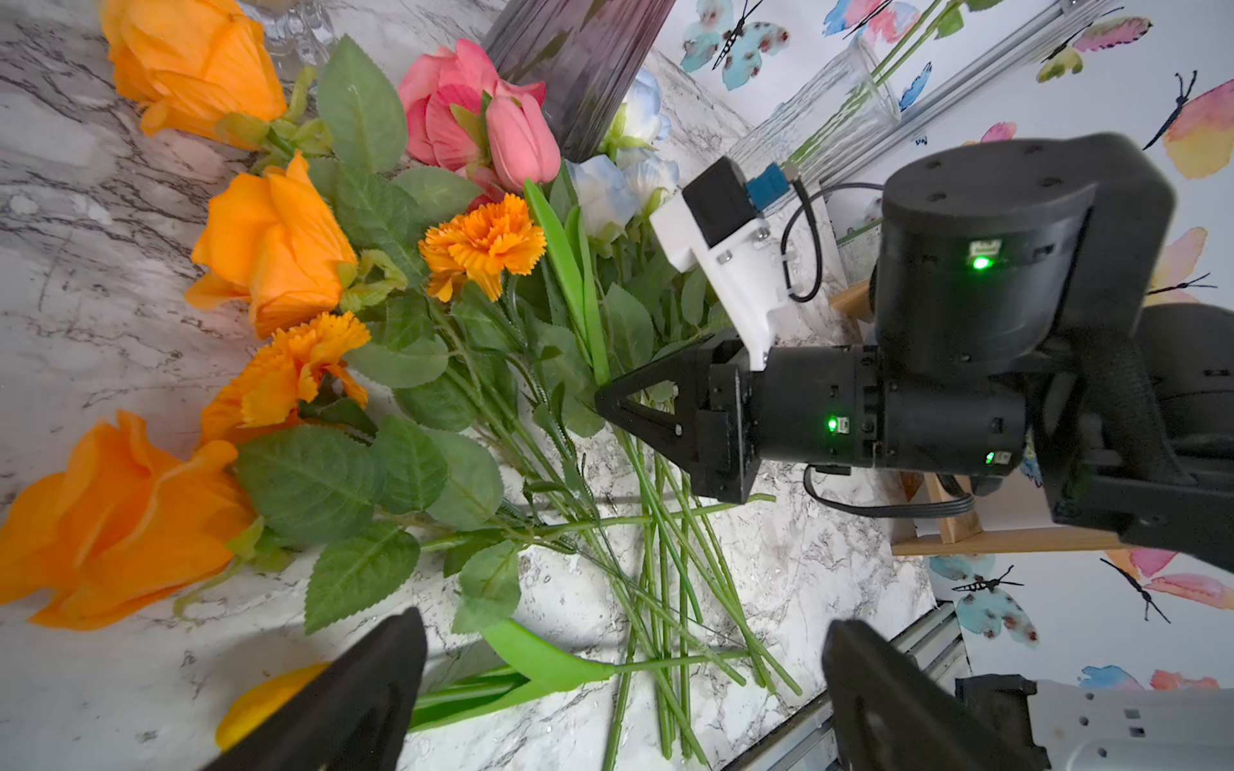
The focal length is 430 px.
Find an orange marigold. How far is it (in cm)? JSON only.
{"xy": [490, 239], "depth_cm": 21.6}
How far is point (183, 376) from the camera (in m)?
0.188
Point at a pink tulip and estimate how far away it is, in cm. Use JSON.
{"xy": [520, 140], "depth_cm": 22.1}
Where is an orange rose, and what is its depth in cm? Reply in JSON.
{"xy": [272, 247], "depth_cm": 17.9}
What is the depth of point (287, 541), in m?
0.173
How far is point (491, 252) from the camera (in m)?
0.215
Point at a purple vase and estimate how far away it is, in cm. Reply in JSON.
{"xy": [572, 44], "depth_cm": 26.3}
